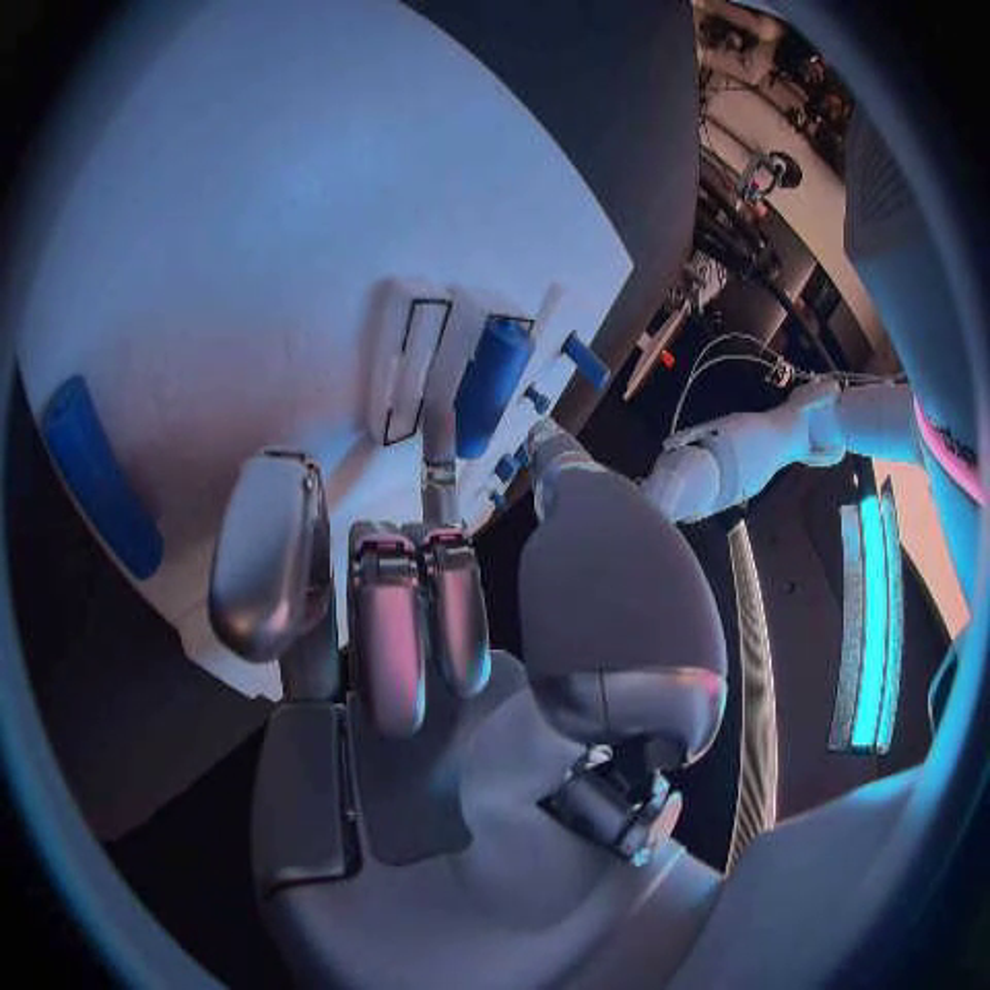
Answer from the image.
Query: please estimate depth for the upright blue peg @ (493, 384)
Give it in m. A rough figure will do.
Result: 0.12 metres
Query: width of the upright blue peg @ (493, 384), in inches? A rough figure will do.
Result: 1 inch
